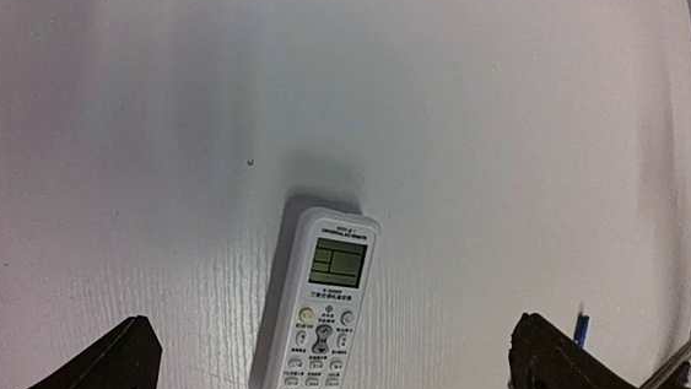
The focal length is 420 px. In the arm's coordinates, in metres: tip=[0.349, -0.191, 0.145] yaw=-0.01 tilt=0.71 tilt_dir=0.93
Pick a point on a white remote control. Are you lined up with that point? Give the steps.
White remote control: pixel (333, 243)
Going straight down, the gripper lands at: (218, 255)
Error right in the picture ≈ 0.059 m
Error up in the picture ≈ 0.007 m
Picture right, in the arm's axes = (cos(yaw), sin(yaw)) = (cos(-0.01), sin(-0.01)) = (1.000, -0.010)
Picture up, in the arm's axes = (-sin(yaw), cos(yaw)) = (0.010, 1.000)
Move = error right * picture right + error up * picture up = 0.059 * (1.000, -0.010) + 0.007 * (0.010, 1.000) = (0.059, 0.006) m
Target = tip + move = (0.349, -0.191) + (0.059, 0.006) = (0.408, -0.185) m
Length of the move = sqrt(0.059^2 + 0.006^2) = 0.059 m
Lined up (within 0.02 m)? 0.059 >= 0.02, so no
